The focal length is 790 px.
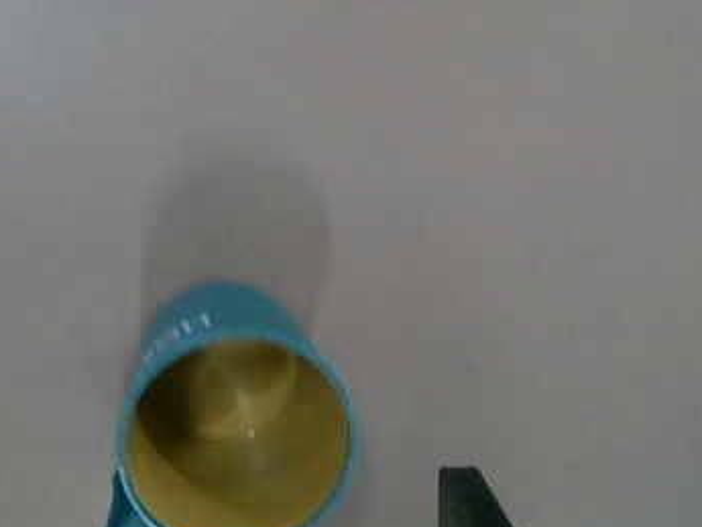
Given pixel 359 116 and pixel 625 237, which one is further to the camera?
pixel 625 237

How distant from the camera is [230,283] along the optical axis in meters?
0.352

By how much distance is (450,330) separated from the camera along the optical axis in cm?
38.0

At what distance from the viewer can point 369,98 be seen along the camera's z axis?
35.2 centimetres

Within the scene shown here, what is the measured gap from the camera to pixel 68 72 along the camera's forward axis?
1.051 feet

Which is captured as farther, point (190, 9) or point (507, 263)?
point (507, 263)

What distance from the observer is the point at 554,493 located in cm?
40.8

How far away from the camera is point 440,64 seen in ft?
1.170

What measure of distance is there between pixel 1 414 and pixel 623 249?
0.299m

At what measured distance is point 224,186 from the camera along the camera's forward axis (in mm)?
344

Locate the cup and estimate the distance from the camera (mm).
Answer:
[237,442], 356 mm

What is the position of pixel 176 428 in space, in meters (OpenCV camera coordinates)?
(-0.078, 0.073, 0.352)

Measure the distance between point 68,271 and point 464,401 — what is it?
194 millimetres

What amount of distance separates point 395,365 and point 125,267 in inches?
5.23

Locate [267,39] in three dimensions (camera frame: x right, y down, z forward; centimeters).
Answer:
(-3.6, -9.8, 33.7)

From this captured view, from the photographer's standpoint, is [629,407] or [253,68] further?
[629,407]

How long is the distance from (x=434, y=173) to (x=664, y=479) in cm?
19.6

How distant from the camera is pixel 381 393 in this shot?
1.241 ft
